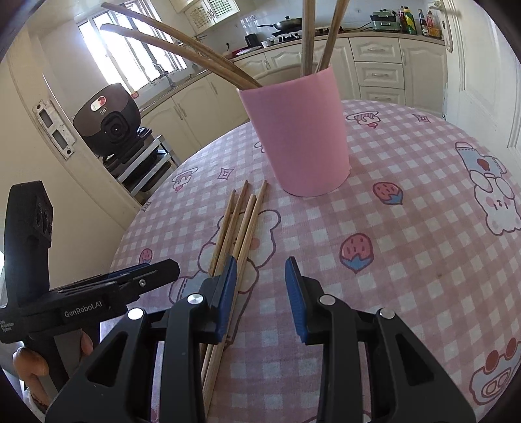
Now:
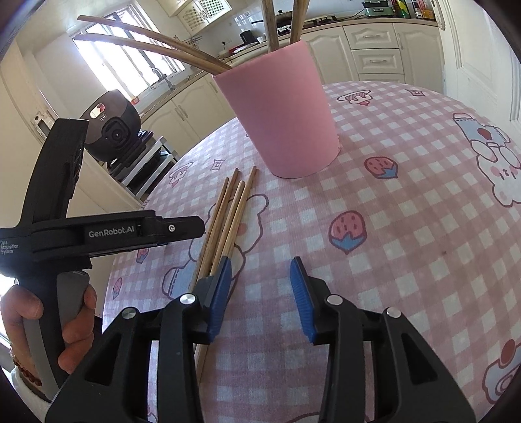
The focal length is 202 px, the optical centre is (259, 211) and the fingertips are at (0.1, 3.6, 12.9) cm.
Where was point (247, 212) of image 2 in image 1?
[259, 227]
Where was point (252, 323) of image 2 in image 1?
[267, 335]
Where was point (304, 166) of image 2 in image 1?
[317, 186]
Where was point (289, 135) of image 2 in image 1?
[308, 157]
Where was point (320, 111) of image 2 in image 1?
[338, 135]
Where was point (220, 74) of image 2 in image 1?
[248, 89]
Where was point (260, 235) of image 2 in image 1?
[273, 251]
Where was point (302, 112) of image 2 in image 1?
[323, 136]
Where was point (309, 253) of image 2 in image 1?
[322, 271]
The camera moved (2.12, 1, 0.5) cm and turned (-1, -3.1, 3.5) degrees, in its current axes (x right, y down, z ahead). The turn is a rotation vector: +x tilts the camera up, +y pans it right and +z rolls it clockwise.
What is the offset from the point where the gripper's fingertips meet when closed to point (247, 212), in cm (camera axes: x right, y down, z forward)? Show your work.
Match in image 1: (259, 227)
Lens distortion: small
Without the rotation = (259, 227) rotated by (1, 3.1, -3.5) degrees = (271, 223)
Parallax in x = 271 - 247 = 24 px
Pixels from centre = 271 - 259 = 12 px
Depth = (focal length * move right - pixels from centre * move ahead) / parallax = (202 * 2.12 - 12 * 0.5) / 24 = (428.24 - 6) / 24 = 422.24 / 24 = 17.6 cm
Right of the camera = (x - centre x) * depth / focal length = (247 - 259) * 17.6 / 202 = -1.0 cm
Down from the camera = (y - centre y) * depth / focal length = (212 - 211) * 17.6 / 202 = 0.1 cm
From the fingertips = (right, down, depth) - fingertips = (-1.0, 0.1, 17.6) - (0.1, 3.6, 12.9) = (-1.1, -3.5, 4.7) cm
Between the fingers? no
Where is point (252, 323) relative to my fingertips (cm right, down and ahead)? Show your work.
Match in image 1: (267, 335)
Lens distortion: too large to triangulate
Estimated depth ≈ 11.4 cm
Right of the camera ≈ -0.5 cm
Down from the camera ≈ 7.1 cm
From the fingertips = (right, down, depth) - fingertips = (-0.5, 7.1, 11.4) - (0.1, 3.6, 12.9) = (-0.6, 3.5, -1.5) cm
Between the fingers? no
